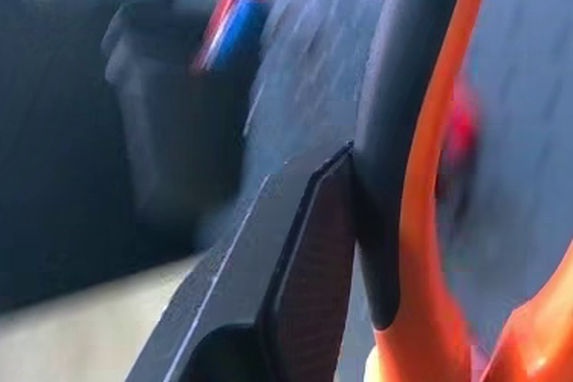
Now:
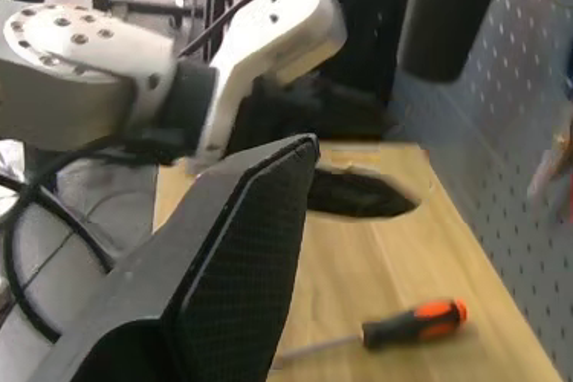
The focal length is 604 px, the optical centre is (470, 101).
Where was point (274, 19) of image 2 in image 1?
out of view
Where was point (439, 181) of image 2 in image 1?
hidden
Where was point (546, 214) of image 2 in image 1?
hidden
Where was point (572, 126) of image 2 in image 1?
hidden
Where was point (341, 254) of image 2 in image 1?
out of view
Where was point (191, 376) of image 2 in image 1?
on the gripper
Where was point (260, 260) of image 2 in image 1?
on the gripper
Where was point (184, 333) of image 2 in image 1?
on the gripper
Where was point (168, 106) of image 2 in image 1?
out of view
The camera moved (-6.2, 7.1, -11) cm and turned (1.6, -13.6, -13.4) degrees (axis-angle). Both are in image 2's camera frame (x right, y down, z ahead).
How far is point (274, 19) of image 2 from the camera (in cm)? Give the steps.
In image 1: out of view, so can't triangulate
Depth by eye ≈ 27.7 cm
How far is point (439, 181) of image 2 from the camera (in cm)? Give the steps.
In image 1: hidden, so can't triangulate
Depth by eye ≈ 67.2 cm
